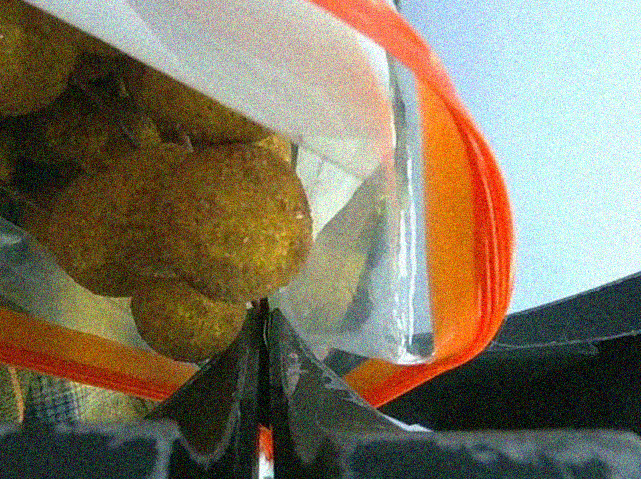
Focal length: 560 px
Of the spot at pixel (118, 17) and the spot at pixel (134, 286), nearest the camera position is the spot at pixel (118, 17).
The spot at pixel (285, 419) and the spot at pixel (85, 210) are 69 mm apart.
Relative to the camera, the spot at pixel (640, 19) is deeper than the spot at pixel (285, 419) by 593 mm.
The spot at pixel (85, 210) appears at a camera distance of 119 mm.
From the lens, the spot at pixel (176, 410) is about 82 mm away.
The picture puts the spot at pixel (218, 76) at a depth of 105 mm.
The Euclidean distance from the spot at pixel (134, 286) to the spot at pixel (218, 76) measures 52 mm.
